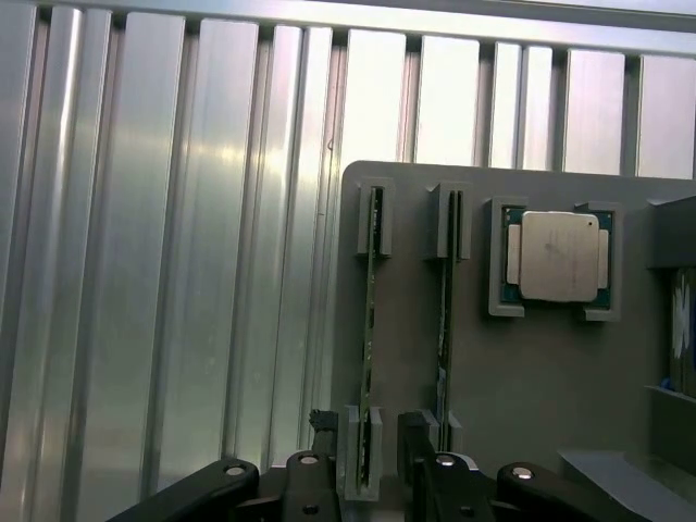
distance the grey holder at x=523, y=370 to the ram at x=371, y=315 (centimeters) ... 8.3
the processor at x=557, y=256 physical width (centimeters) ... 5.1
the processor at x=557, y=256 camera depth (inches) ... 8.0
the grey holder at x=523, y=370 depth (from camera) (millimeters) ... 214
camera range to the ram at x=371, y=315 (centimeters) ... 20.3
